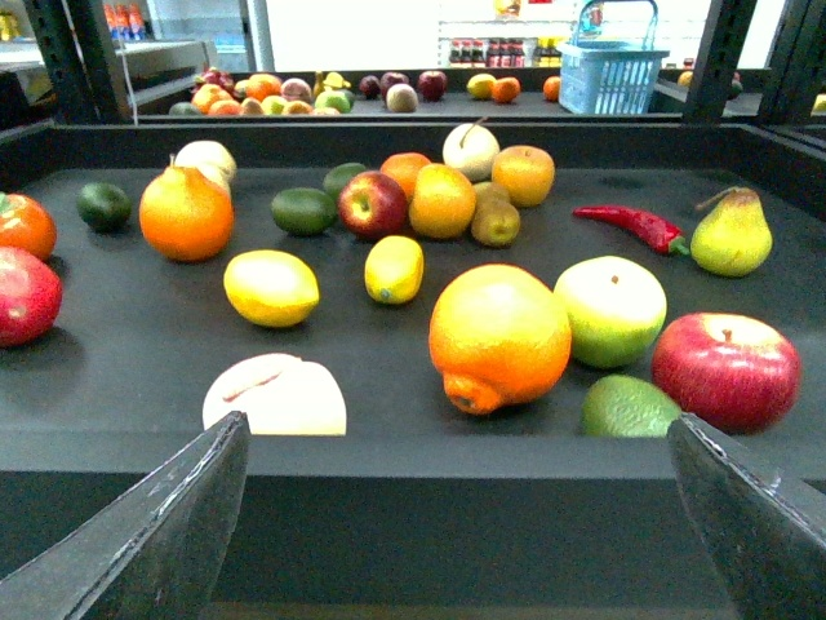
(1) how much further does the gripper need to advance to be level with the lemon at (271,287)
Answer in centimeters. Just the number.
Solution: 30.3
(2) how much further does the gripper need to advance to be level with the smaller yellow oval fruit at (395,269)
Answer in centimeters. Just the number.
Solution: 35.2
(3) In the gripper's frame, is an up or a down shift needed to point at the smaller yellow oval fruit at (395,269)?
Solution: down
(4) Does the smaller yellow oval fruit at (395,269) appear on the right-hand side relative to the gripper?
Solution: No.
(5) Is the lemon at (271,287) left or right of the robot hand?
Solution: left
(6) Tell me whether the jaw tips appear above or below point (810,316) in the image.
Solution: Below.
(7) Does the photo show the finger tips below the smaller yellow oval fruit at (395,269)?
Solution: Yes.
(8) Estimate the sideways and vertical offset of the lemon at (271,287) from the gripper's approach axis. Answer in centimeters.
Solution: left 12.6 / down 12.2
